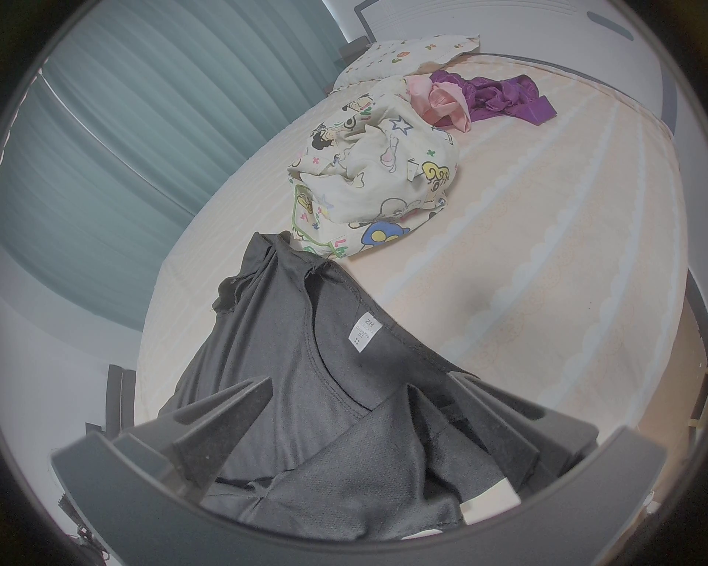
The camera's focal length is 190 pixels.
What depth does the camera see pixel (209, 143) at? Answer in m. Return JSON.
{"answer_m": 0.914}
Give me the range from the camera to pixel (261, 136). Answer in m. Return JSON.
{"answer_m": 1.066}
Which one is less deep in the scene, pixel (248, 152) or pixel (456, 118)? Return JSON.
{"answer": "pixel (456, 118)"}
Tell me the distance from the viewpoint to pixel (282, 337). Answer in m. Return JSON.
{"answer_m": 0.201}
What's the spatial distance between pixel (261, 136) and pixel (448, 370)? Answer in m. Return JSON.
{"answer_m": 1.622}
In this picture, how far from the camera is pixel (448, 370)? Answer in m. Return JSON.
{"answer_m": 0.125}
